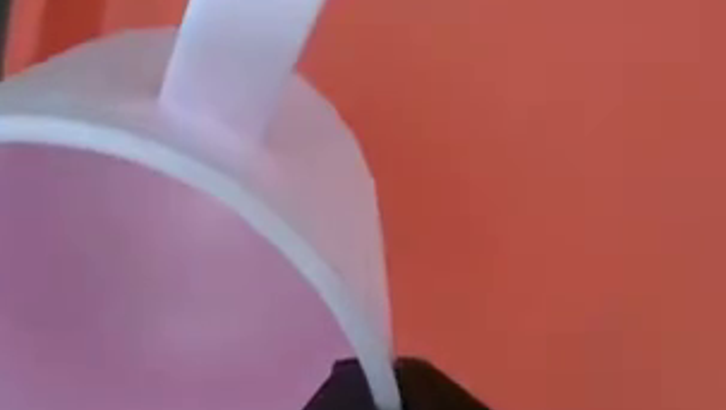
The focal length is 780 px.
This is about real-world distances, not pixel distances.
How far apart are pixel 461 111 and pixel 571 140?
35 mm

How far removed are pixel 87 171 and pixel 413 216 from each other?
130 mm

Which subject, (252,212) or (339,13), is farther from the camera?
(339,13)

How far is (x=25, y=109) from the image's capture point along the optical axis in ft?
0.271

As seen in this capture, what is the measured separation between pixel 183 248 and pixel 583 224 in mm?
146

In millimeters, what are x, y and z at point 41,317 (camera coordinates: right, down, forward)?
(-60, 21, 138)

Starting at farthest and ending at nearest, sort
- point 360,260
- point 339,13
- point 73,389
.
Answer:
point 339,13 → point 73,389 → point 360,260

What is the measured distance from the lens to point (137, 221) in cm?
14.7

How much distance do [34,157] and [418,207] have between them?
0.141 meters

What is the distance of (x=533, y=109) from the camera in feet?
0.819

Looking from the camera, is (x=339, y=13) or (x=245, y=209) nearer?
(x=245, y=209)

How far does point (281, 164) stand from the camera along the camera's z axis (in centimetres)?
9.8

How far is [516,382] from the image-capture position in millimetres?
255

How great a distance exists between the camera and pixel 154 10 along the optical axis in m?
0.249

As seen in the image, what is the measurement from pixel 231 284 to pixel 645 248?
15.3cm

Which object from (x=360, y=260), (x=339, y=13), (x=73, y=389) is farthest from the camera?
(x=339, y=13)

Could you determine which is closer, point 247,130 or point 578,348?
point 247,130

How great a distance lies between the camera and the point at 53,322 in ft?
0.458

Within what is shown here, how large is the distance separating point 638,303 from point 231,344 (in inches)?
6.01

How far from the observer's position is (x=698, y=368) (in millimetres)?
254

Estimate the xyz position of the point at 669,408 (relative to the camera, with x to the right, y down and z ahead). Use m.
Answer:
(0.098, 0.066, 0.255)

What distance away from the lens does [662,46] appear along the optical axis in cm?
24.8

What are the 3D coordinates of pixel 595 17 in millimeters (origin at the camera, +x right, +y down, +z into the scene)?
(69, -56, 248)
